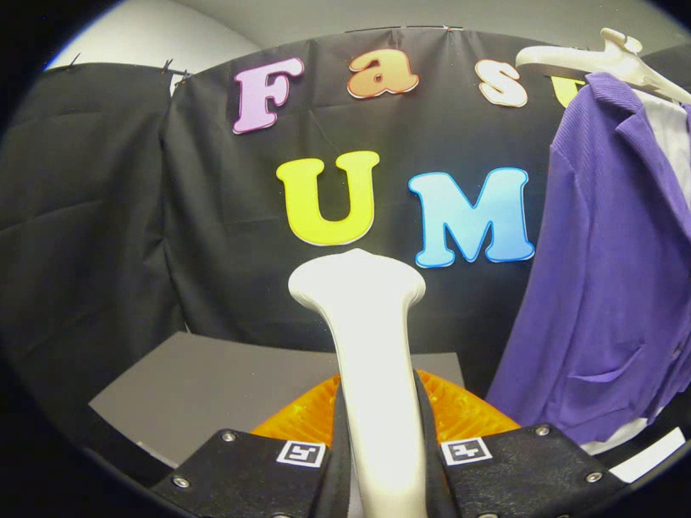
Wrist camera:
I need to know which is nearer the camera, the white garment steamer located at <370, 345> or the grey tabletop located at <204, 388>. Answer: the white garment steamer
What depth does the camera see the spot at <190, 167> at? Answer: 826 millimetres
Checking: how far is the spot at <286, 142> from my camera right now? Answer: 842 millimetres
